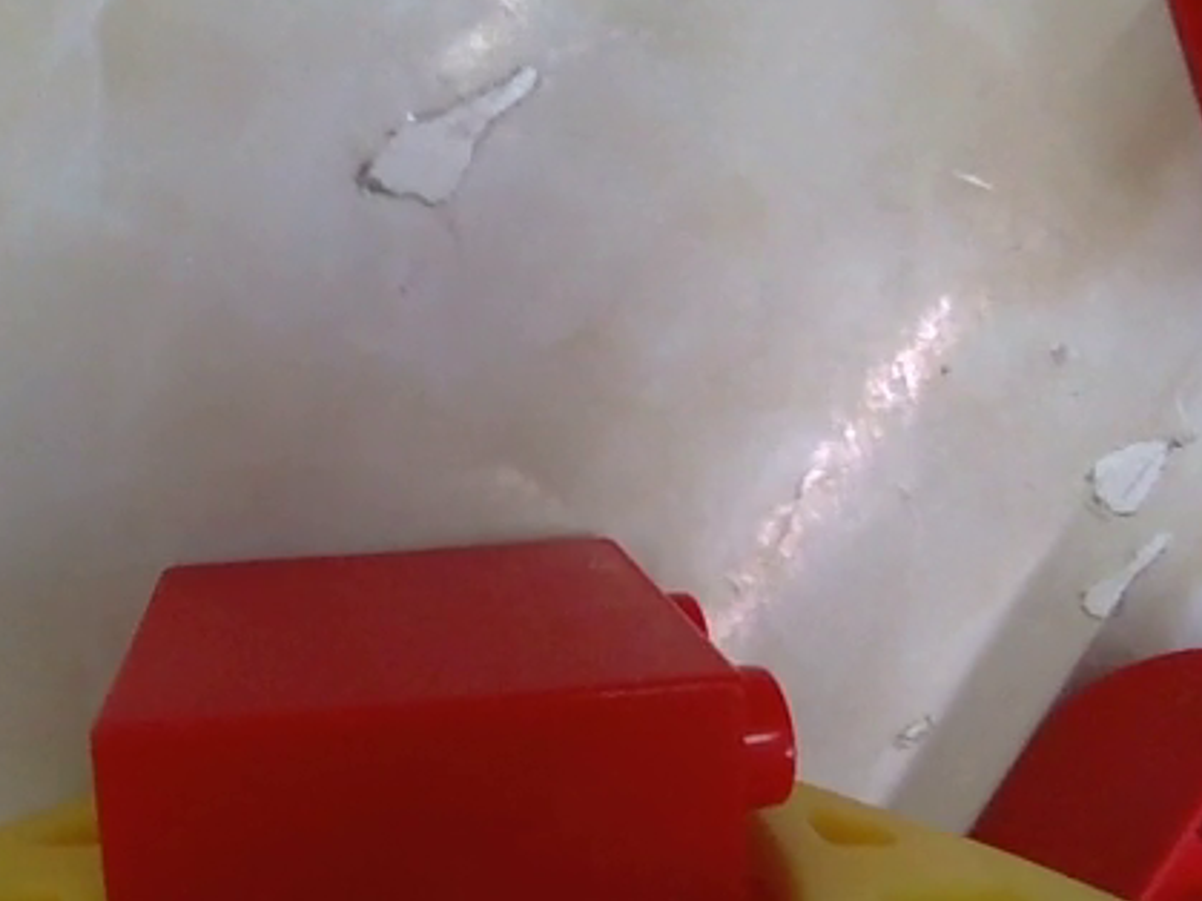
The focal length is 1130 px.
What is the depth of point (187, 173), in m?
0.089
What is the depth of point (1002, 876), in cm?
7.3
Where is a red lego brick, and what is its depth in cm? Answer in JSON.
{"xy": [428, 799], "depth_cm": 6.6}
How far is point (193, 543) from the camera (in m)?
0.094
